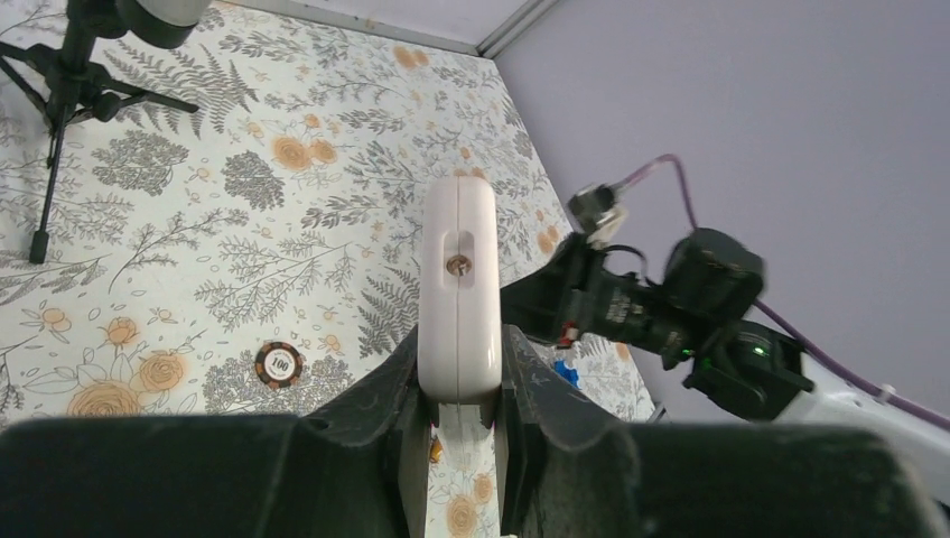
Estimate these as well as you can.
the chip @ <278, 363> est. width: 4.1 centimeters
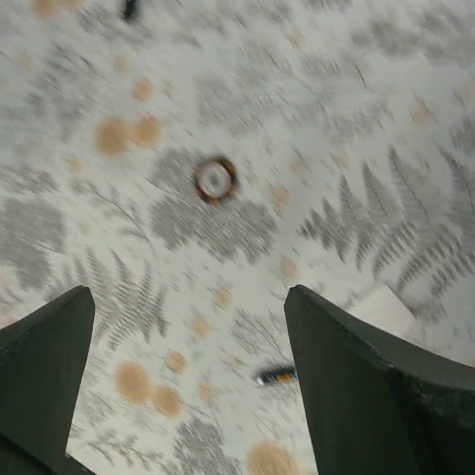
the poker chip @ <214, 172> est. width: 3.6 centimeters
